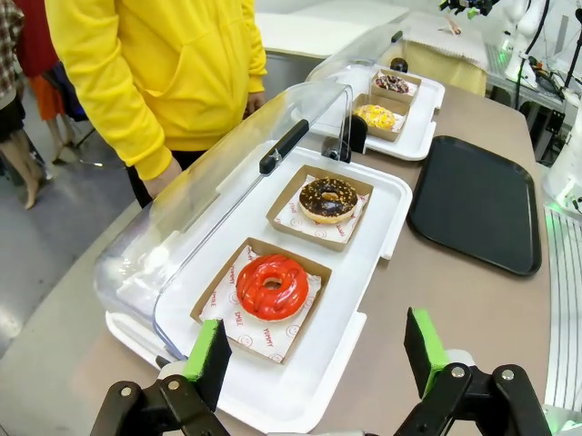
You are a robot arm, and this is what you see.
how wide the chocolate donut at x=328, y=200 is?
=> roughly 3.6in
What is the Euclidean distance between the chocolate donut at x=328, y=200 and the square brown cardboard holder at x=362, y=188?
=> roughly 3.1in
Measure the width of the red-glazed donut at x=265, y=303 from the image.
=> roughly 3.5in
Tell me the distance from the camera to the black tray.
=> roughly 22.0in
